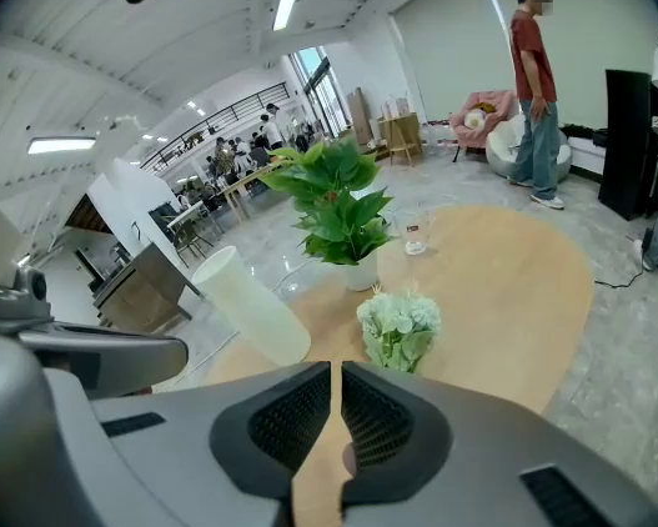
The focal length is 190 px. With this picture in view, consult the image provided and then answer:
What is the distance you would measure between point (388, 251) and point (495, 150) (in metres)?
2.026

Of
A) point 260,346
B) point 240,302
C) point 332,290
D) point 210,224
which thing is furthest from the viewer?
point 210,224

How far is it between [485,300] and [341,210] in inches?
12.10

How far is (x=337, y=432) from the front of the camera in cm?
22.4

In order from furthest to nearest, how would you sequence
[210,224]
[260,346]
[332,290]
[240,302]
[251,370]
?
[210,224] → [332,290] → [251,370] → [260,346] → [240,302]

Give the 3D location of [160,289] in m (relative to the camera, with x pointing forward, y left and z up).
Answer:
(1.392, 1.544, -0.223)

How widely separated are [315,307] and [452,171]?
7.678 ft

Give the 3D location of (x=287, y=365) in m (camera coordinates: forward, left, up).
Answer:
(0.332, 0.080, -0.195)

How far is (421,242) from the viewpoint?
0.425 metres

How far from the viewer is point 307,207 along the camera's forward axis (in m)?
0.361

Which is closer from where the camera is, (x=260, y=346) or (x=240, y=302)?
(x=240, y=302)

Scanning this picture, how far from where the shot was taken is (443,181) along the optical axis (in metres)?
1.714

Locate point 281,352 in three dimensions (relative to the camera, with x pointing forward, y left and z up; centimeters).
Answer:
(31.1, 8.5, -15.8)

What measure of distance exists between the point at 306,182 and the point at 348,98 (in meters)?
4.961

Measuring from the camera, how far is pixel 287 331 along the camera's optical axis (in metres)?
0.308

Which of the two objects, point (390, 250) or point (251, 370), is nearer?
point (251, 370)

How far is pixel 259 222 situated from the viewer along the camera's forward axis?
3012 mm

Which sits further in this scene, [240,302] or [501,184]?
[501,184]

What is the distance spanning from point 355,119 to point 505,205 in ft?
13.457

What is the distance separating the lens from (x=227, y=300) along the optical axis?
0.242 metres

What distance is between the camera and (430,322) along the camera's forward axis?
22.4cm

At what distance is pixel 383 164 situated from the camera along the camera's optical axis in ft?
9.684

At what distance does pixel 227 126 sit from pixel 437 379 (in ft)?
19.787
